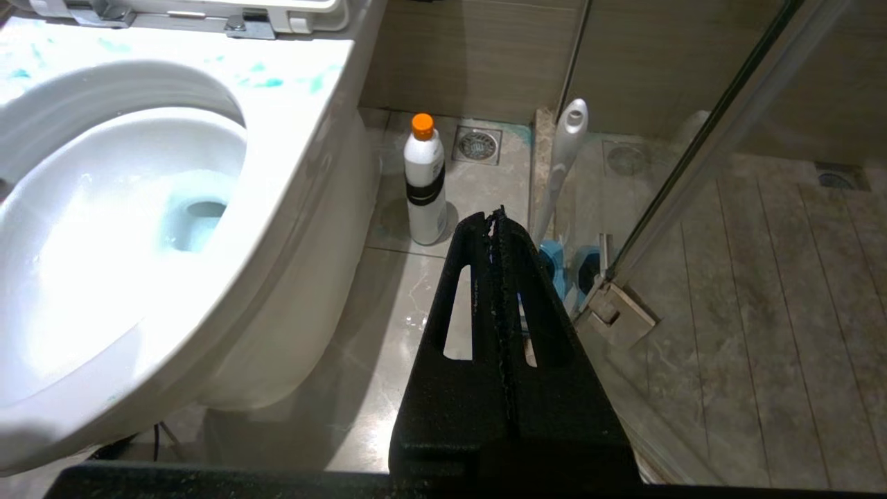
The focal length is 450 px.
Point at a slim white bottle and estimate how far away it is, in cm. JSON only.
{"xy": [423, 150], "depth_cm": 65.7}
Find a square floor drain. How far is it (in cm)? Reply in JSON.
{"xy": [475, 146], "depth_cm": 99.0}
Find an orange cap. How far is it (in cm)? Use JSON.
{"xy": [423, 122], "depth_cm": 64.0}
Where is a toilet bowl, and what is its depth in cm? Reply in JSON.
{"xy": [189, 168], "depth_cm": 58.9}
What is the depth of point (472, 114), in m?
1.020
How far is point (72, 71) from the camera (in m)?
0.480
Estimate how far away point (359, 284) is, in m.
0.813
